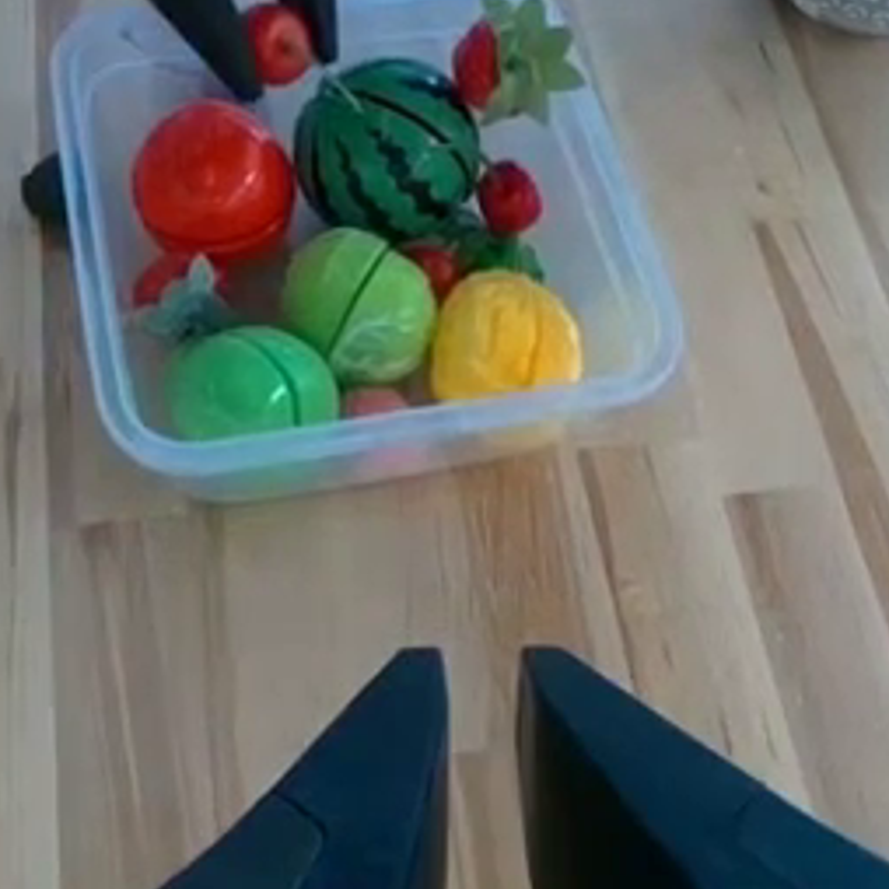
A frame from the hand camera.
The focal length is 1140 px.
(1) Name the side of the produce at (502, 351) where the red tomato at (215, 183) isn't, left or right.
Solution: right
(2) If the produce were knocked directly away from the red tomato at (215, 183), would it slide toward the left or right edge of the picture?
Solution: right
